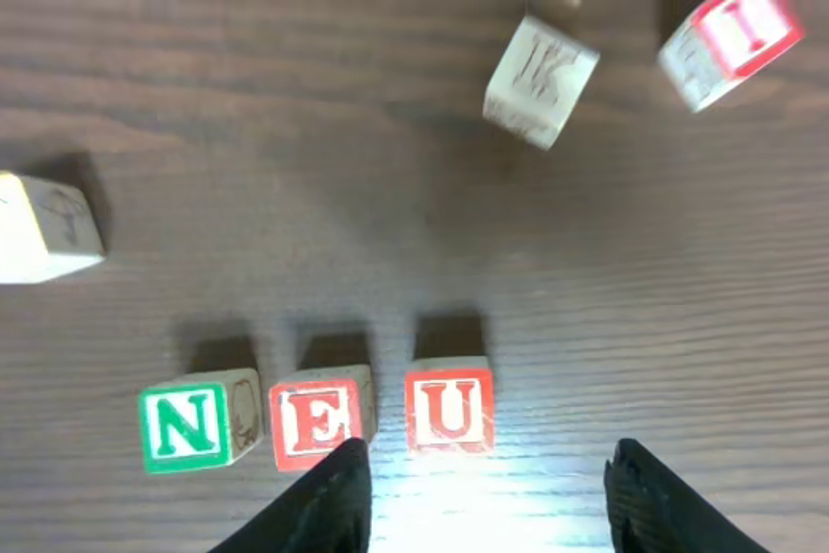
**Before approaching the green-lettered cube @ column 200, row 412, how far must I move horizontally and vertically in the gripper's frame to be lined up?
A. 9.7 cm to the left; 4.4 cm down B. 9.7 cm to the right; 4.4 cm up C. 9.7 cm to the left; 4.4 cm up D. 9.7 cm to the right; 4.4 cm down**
A

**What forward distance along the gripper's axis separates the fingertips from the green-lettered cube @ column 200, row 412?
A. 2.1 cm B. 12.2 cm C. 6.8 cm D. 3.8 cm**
C

